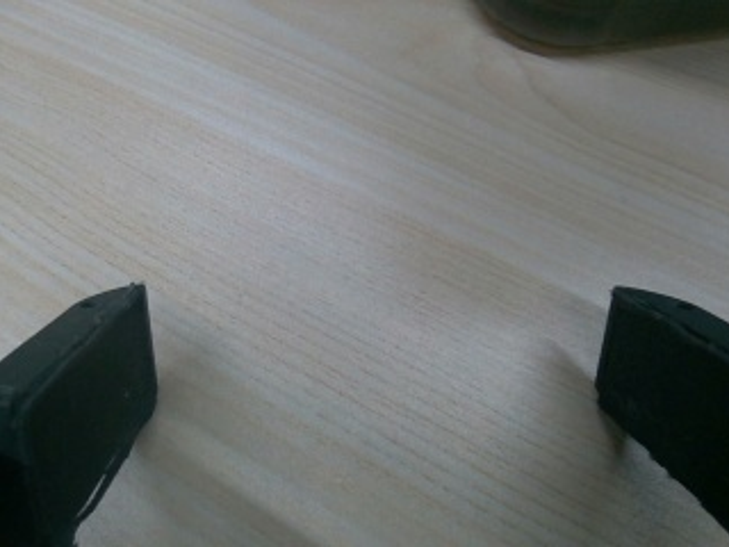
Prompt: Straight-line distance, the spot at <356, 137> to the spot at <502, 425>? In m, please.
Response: 0.078 m.

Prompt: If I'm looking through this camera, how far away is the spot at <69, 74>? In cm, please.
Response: 13.6 cm.

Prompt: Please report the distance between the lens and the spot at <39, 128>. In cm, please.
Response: 12.6 cm.

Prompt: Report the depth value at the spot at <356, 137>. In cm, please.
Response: 13.0 cm.

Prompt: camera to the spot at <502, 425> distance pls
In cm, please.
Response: 9.8 cm.

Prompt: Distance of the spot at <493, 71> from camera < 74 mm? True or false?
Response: False.

